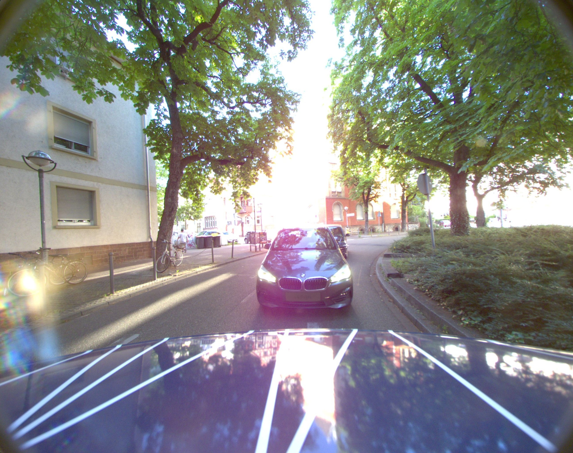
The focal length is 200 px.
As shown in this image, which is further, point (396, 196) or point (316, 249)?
point (396, 196)

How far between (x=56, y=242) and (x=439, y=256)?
12636 millimetres

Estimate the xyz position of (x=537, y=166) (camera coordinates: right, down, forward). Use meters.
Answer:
(14.92, -3.70, 12.01)

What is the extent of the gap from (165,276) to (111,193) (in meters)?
5.48

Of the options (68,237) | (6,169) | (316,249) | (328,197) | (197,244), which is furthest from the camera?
(328,197)

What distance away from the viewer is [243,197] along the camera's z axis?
12897 mm

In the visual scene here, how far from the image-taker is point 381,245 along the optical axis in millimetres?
14723

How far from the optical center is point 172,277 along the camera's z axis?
278 inches

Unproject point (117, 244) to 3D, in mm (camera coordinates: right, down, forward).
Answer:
(-8113, 738, 9599)

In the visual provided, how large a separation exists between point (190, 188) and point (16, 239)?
6.66m

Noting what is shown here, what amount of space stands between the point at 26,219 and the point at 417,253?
569 inches

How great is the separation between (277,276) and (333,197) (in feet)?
82.6

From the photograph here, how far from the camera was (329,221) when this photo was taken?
26.9 m

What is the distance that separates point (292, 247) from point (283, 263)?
1.44m

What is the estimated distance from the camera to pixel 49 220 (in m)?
7.45

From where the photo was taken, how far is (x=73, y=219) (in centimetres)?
826

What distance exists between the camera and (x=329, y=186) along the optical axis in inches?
1060

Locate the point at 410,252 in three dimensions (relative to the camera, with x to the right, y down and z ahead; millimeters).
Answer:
(5132, 978, 8434)

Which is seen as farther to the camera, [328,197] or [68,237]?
[328,197]

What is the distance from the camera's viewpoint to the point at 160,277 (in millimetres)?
7156

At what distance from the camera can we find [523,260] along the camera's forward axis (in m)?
3.24

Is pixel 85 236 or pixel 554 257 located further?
pixel 85 236

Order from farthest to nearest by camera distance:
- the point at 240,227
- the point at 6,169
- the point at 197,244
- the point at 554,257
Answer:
the point at 240,227 > the point at 197,244 > the point at 6,169 > the point at 554,257
